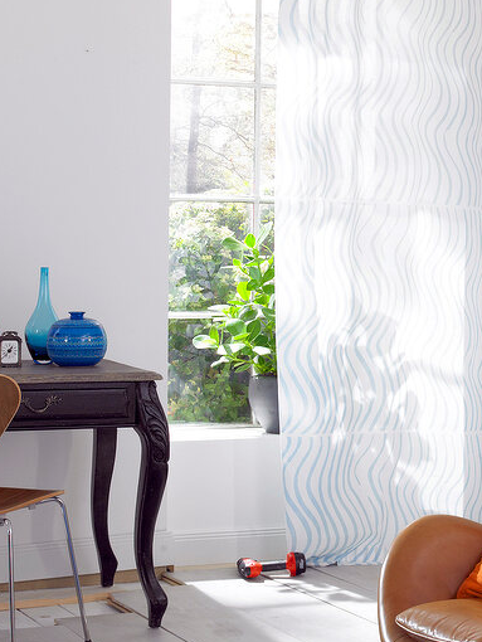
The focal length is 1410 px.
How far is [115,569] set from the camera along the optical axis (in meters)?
4.98

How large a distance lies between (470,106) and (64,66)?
5.12 ft

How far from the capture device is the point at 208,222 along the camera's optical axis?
568 centimetres

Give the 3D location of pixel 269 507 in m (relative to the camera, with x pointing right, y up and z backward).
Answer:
(0.11, -0.72, -5.44)

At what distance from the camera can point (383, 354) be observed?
17.6 ft

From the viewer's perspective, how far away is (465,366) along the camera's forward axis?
5.46 metres

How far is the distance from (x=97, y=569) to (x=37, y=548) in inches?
9.2

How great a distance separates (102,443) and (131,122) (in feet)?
3.73

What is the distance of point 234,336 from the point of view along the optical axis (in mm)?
5550

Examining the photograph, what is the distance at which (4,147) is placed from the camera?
16.2 feet

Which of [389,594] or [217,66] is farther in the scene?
[217,66]

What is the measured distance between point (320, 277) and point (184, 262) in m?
0.64

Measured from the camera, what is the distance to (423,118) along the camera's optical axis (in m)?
5.43

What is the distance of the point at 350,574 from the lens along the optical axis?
5.17 metres

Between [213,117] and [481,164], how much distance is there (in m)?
1.06

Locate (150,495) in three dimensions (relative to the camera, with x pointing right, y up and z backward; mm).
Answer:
(-289, -554, -4492)

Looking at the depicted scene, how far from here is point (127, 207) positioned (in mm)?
5098

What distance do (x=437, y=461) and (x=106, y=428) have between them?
4.56ft

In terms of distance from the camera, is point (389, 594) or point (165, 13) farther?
point (165, 13)

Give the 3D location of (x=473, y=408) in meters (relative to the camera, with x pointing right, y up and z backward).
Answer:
(0.91, -0.34, -5.46)
